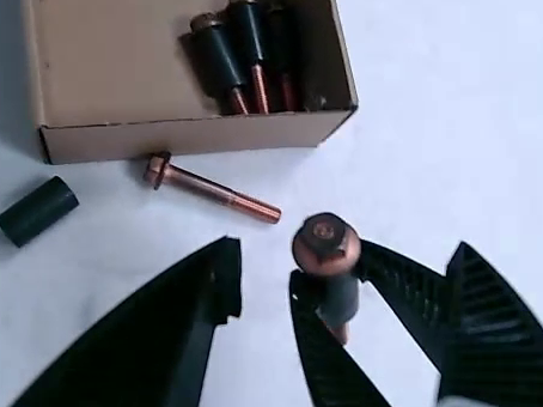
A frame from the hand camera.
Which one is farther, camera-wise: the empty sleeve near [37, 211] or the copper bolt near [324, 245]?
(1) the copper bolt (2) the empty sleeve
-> (2) the empty sleeve
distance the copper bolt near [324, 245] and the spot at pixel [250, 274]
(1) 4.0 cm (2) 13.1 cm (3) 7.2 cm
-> (2) 13.1 cm
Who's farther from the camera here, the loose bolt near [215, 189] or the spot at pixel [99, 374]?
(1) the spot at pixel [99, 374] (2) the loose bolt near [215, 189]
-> (2) the loose bolt near [215, 189]
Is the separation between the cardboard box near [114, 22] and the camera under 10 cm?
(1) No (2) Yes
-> (1) No
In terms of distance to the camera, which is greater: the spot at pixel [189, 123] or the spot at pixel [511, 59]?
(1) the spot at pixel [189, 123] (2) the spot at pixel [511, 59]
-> (2) the spot at pixel [511, 59]
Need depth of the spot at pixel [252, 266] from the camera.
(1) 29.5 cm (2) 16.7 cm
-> (1) 29.5 cm
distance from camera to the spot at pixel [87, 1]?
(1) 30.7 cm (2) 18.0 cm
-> (1) 30.7 cm
